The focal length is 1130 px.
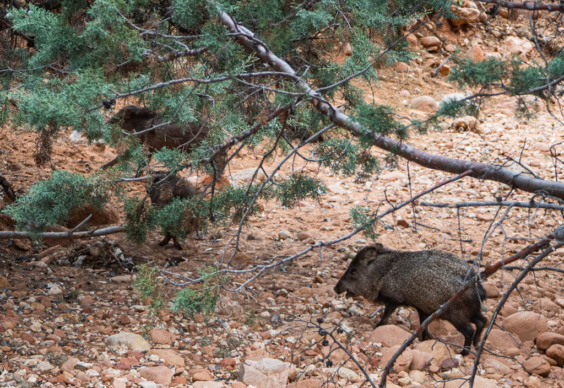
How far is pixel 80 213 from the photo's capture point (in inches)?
555

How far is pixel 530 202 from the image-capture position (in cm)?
563

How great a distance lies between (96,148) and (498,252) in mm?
8176

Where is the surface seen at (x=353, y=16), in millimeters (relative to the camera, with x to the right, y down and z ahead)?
(667, -1648, 10461)

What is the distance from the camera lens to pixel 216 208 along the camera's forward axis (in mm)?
9945

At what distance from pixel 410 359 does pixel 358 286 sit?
6.37ft

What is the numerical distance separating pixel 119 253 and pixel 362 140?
6293 millimetres

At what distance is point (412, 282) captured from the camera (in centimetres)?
981

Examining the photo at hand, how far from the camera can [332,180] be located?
18.3 meters

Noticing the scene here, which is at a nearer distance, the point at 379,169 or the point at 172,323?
the point at 379,169

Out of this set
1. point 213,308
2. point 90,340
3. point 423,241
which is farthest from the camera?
point 423,241

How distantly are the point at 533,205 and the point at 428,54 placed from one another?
22415 millimetres

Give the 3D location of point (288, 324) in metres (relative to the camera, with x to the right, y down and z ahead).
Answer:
(0.06, 1.18, 10.20)

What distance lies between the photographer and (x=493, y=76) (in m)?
6.69

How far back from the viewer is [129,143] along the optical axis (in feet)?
24.3

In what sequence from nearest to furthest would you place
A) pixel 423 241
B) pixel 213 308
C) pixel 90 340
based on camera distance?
pixel 213 308
pixel 90 340
pixel 423 241

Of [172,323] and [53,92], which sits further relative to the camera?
[172,323]

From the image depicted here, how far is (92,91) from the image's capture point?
6641 millimetres

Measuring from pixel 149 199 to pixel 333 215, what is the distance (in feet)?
10.1

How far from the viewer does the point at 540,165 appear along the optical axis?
1819cm

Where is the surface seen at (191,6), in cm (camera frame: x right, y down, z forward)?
(-55, -114, 687)

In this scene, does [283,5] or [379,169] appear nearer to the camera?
[379,169]

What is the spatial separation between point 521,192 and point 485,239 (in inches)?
451
